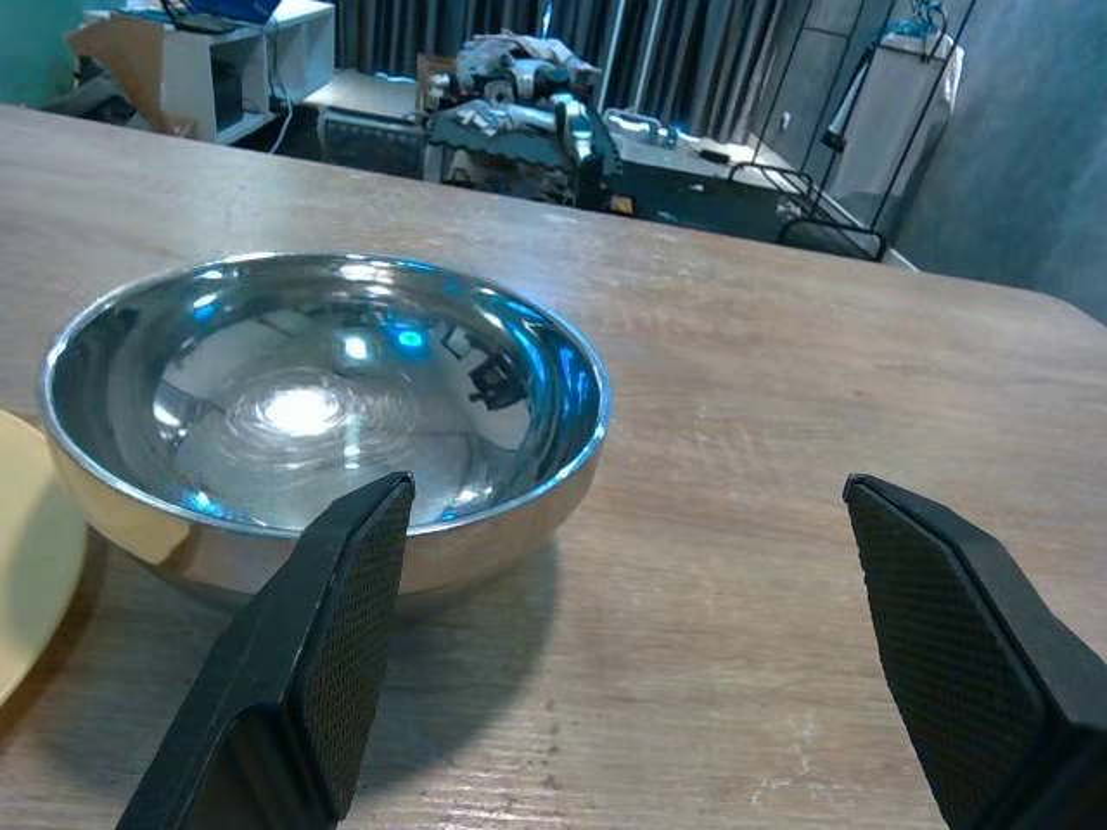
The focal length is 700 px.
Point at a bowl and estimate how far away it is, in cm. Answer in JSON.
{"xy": [225, 396], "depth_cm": 23.9}
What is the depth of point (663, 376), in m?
0.402
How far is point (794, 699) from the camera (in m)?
0.234
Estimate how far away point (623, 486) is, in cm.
30.9
